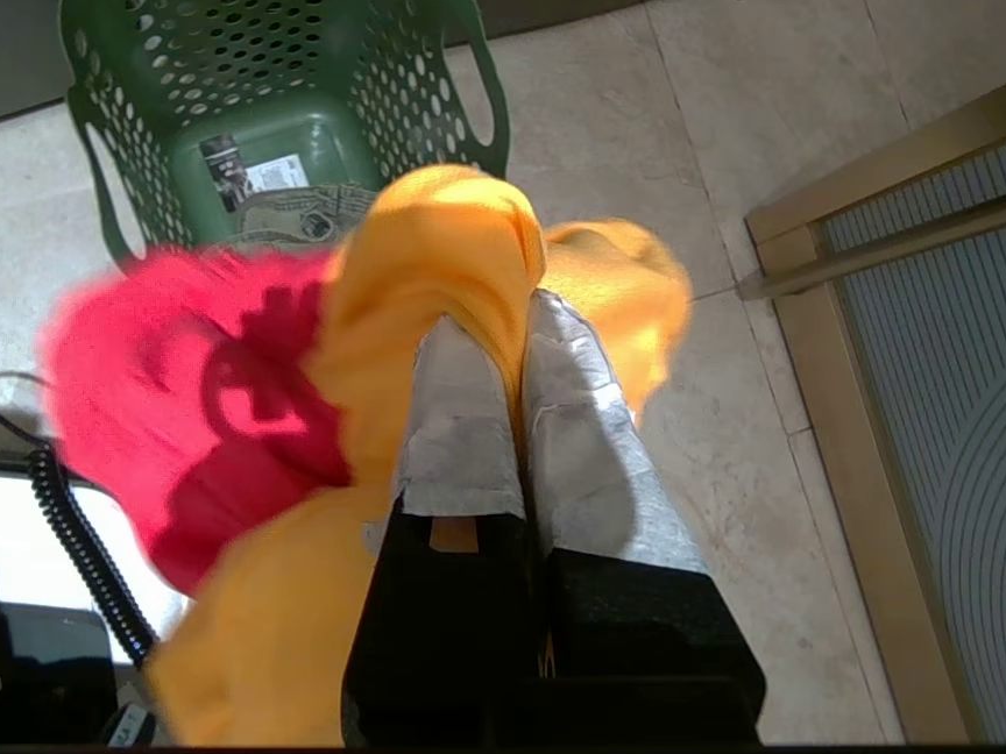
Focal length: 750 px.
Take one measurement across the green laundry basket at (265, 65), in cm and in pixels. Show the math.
Physical size ~ 29.6 cm
Opposite edges: (70, 111), (479, 16)
Size in pixels = sqrt((479 - 70)**2 + (111 - 16)**2) = 420 px
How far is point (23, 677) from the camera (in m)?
0.56
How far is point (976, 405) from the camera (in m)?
0.73
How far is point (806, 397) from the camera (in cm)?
95.9
